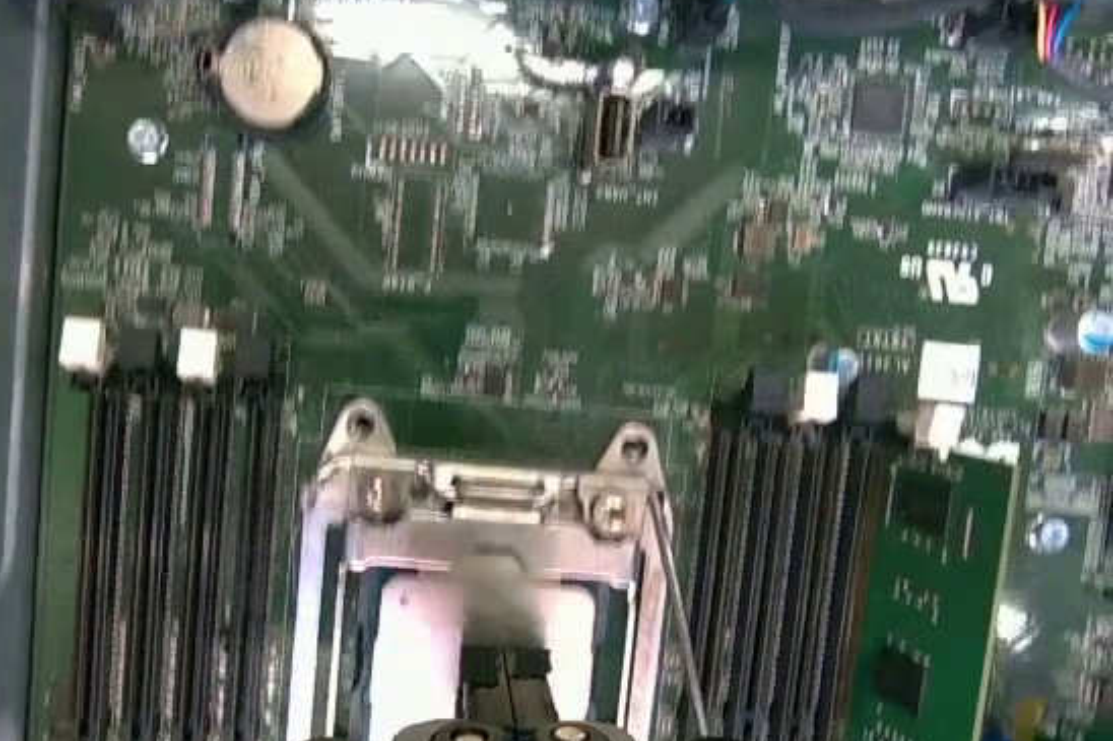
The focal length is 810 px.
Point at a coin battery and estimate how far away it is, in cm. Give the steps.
Pixel: (271, 72)
Endpoints: (232, 34), (311, 112)
Apparent span = √((311 - 232)² + (112 - 34)²) = 111 px
Real span ≈ 2.1 cm
Depth = focal length × real span / apparent span = 810 × 2.1 / 111 = 15.3 cm
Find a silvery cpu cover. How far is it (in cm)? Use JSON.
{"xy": [484, 502], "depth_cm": 15.9}
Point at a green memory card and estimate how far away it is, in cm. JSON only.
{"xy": [921, 628], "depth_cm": 15.0}
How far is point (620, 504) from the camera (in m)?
0.161
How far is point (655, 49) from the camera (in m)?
0.162
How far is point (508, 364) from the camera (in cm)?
16.4
